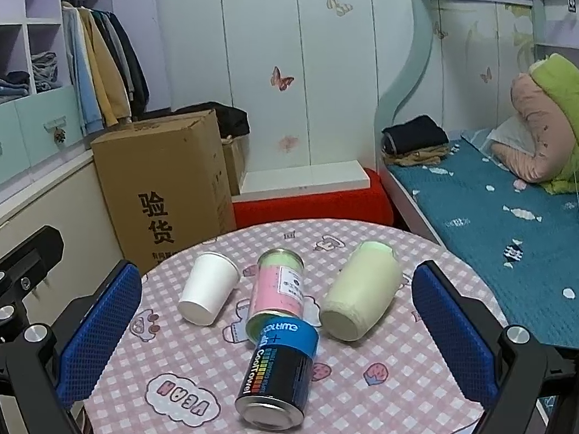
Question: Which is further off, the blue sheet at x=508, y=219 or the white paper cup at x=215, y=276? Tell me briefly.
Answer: The blue sheet is further.

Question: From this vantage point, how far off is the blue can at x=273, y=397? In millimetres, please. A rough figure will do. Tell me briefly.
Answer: Maybe 245 mm.

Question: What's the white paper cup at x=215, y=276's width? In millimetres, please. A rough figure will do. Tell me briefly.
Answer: Something like 60 mm.

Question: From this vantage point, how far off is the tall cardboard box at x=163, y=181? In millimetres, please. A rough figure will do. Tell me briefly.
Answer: 1191 mm.

